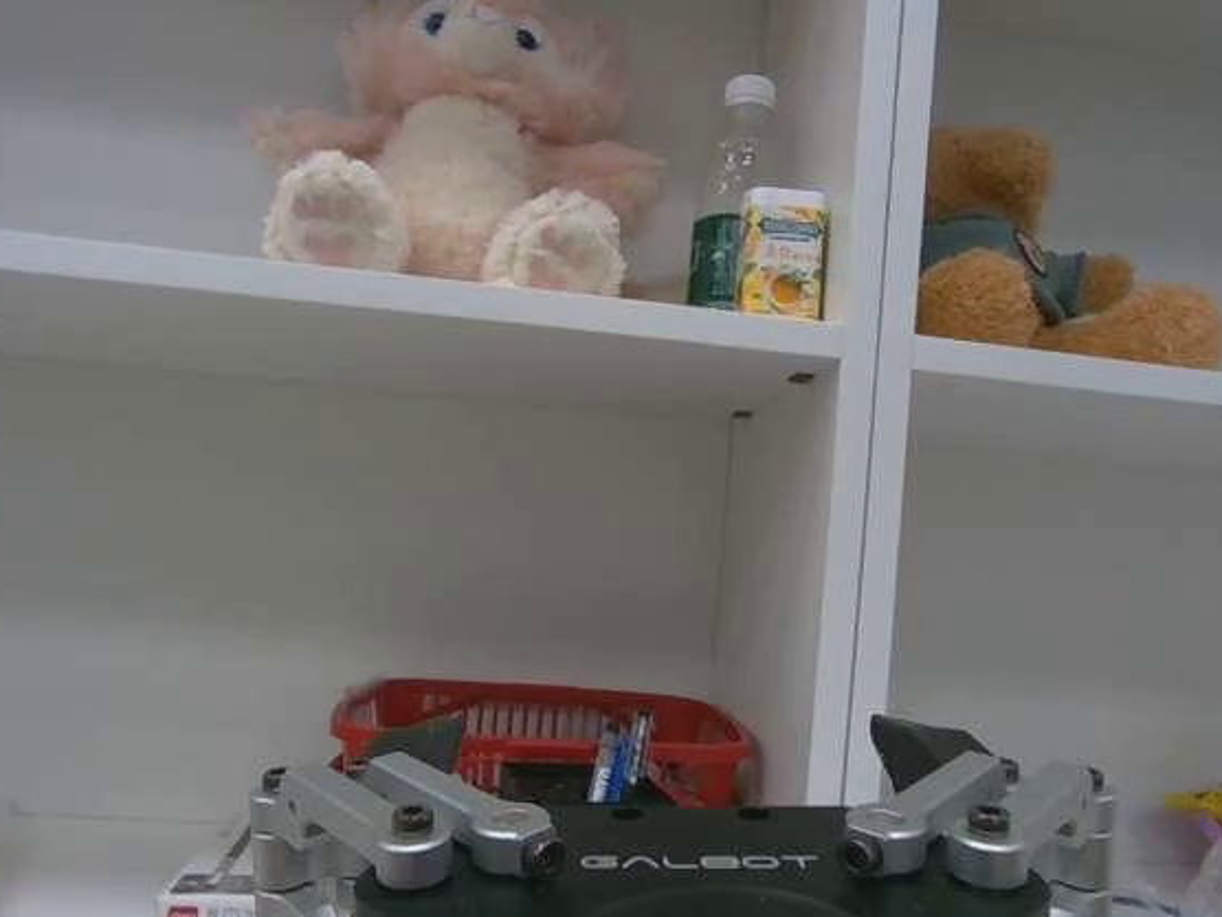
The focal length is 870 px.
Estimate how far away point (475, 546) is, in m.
0.647
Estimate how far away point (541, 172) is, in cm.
54.7
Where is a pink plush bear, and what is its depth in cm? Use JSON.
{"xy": [473, 166], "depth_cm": 51.5}
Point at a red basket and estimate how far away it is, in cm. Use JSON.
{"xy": [572, 715], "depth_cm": 64.1}
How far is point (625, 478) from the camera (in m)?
0.661
